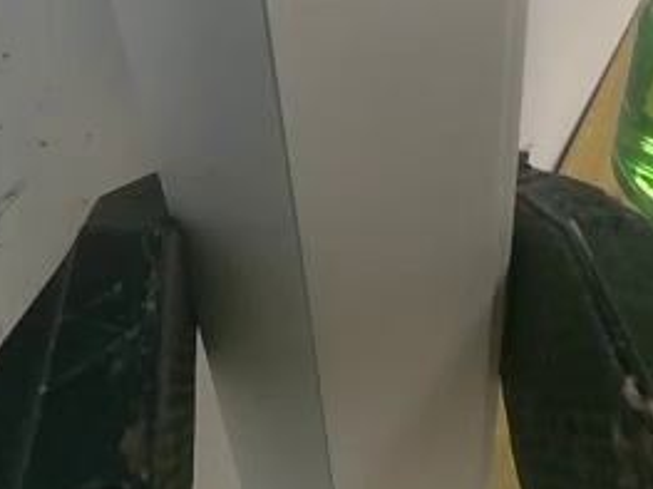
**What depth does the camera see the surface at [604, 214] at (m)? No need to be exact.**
0.08 m

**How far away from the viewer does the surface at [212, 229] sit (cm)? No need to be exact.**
8 cm

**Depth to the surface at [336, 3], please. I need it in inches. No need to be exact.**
3 in

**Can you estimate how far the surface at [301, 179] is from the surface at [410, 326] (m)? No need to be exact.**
0.02 m

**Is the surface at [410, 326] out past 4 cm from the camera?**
Yes

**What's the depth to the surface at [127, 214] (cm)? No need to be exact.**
8 cm

